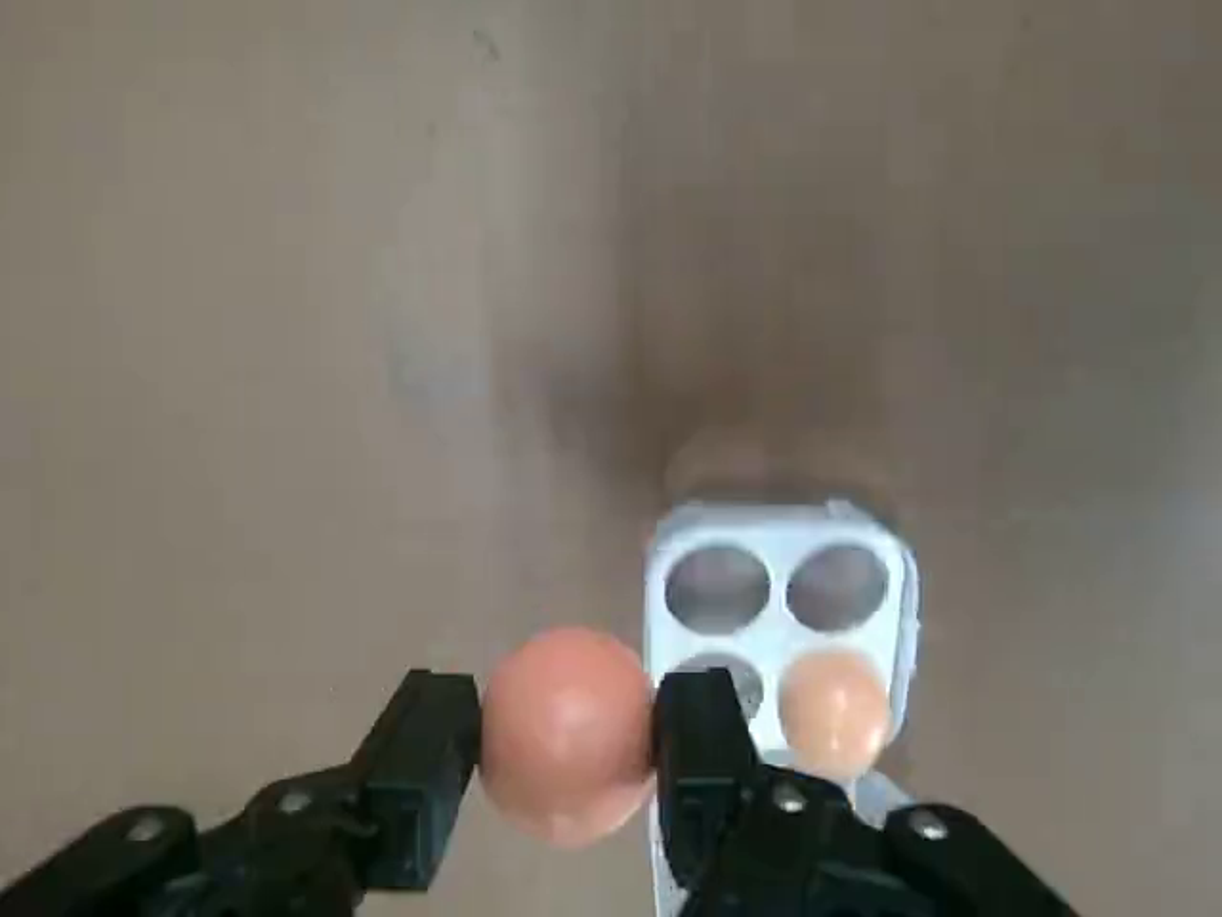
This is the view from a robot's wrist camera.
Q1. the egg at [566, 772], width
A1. 29 mm

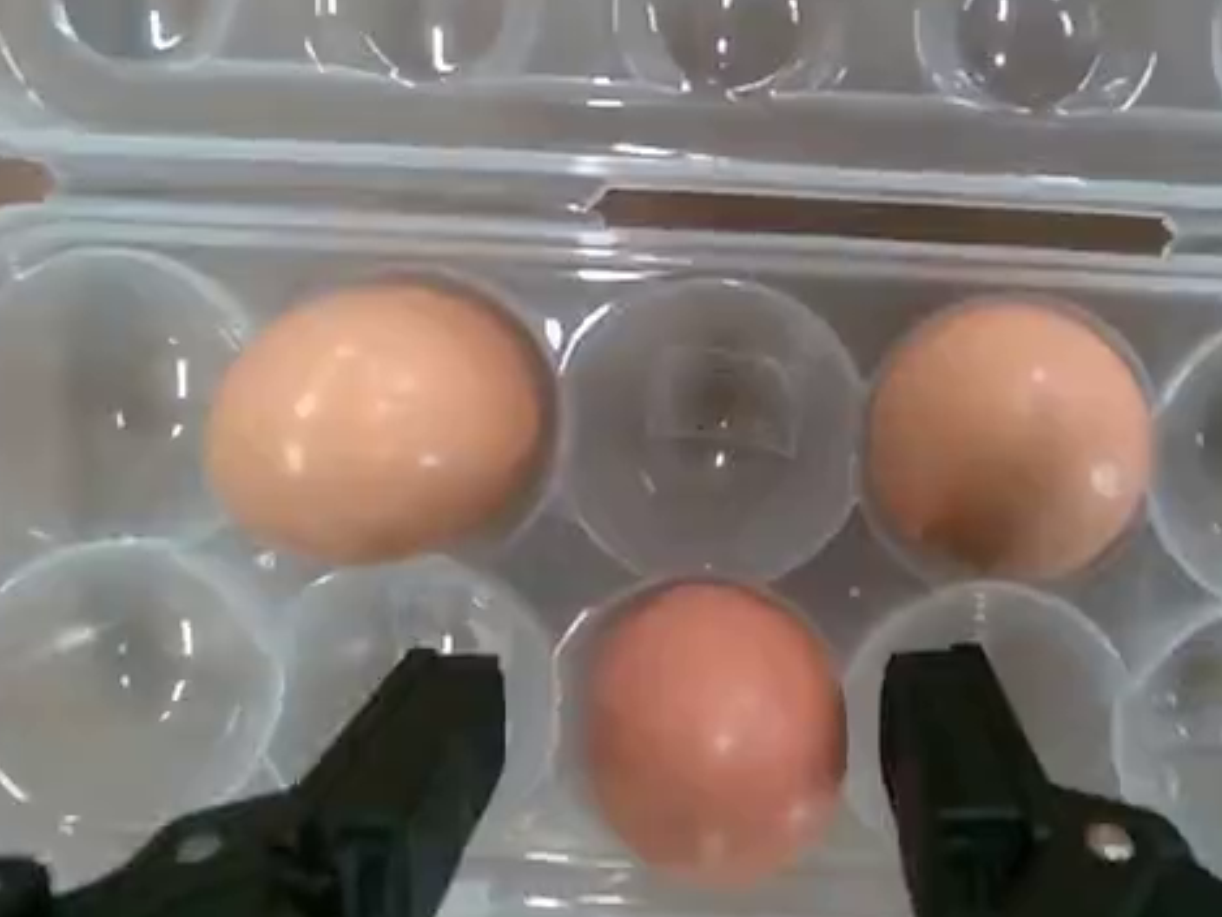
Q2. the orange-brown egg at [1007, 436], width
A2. 40 mm

